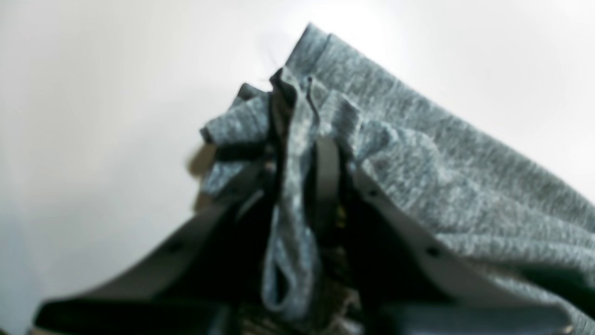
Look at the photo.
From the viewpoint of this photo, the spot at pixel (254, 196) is 3.3in away.
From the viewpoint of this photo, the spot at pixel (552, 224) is 5.6in away.
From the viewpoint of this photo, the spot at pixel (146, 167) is 4.4in away.
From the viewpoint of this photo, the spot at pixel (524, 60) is 5.9in away.
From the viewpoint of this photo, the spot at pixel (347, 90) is 4.8in away.
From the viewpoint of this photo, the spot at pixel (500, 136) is 5.6in away.
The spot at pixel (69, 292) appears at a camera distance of 4.1in.
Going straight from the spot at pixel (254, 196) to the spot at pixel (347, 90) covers 2.8in.
